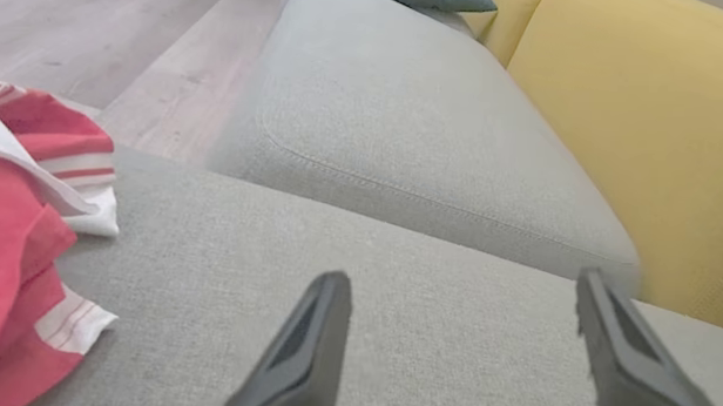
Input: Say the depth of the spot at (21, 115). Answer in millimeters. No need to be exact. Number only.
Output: 340
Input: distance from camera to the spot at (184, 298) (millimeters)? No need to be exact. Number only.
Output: 317
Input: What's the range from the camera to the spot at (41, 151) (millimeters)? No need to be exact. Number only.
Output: 316
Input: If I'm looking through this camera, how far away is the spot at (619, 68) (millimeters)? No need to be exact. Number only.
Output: 1046
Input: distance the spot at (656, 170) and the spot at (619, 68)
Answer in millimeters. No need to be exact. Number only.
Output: 300
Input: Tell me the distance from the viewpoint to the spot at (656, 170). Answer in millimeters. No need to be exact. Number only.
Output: 832
